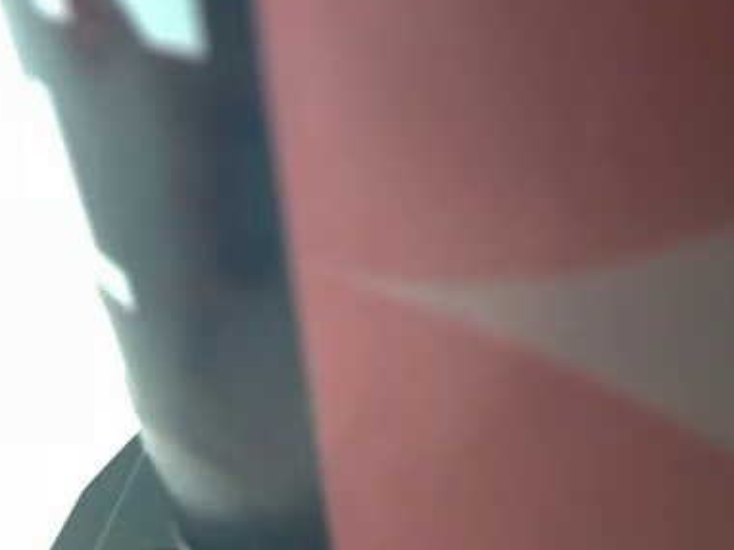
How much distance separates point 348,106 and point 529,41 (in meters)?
0.011

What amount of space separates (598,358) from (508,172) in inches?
0.51

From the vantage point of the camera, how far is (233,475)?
0.196ft

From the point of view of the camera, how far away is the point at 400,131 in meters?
0.043

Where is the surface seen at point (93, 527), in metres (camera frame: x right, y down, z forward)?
(-0.024, 0.022, 0.070)

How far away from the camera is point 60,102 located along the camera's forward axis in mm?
54

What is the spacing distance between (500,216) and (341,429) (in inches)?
0.75

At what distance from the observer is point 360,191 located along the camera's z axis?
0.045 meters

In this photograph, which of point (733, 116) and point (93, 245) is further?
point (93, 245)

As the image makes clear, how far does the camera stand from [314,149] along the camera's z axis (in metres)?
0.045

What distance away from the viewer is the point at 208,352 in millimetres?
55

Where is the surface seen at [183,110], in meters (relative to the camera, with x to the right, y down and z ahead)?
(-0.011, -0.010, 0.048)

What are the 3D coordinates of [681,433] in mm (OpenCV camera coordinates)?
(20, 10, 46)

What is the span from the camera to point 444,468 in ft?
0.166

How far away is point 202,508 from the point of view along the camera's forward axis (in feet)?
0.212

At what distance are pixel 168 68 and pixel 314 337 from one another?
0.061 feet

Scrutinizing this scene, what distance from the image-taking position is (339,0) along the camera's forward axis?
0.042 metres

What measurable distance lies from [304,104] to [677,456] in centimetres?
3.2
